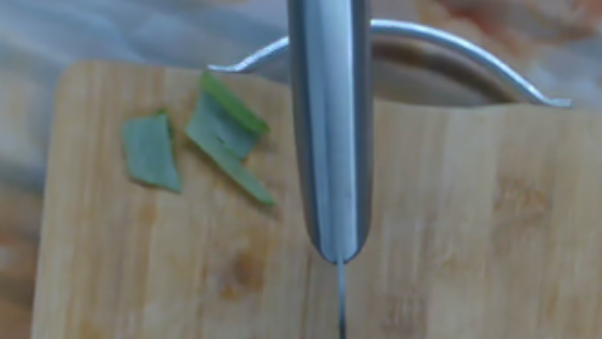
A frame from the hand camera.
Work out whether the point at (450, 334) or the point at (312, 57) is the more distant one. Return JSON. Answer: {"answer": "point at (450, 334)"}
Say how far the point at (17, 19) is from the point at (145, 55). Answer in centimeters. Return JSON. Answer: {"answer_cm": 4.9}
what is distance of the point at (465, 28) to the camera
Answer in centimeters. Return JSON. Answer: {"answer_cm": 31.2}
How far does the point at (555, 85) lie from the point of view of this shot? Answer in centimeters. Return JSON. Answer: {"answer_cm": 31.0}
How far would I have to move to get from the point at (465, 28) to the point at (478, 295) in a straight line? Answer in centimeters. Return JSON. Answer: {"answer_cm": 10.1}
